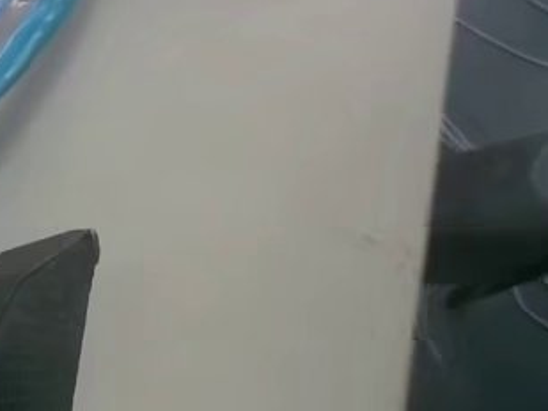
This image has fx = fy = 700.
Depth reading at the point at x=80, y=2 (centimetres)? approx. 29.1 centimeters
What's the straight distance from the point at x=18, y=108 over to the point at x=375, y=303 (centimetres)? approx. 15.2 centimeters
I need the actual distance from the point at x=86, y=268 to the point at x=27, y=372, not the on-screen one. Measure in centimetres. approx. 2.5 centimeters
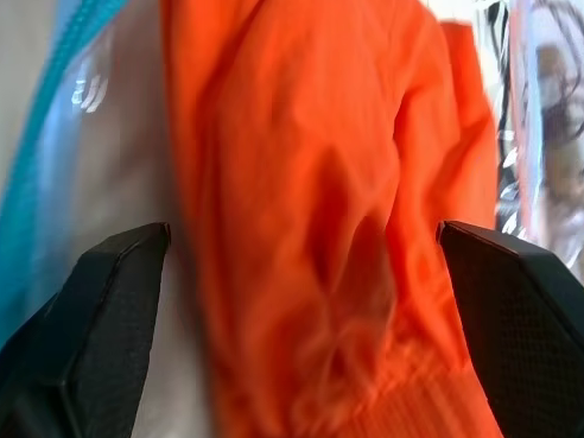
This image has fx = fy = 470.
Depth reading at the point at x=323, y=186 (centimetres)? approx. 9.2 centimeters
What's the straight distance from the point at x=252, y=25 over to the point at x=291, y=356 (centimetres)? approx. 6.5 centimeters
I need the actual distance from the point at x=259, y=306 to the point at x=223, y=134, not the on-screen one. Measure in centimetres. approx. 3.3 centimeters
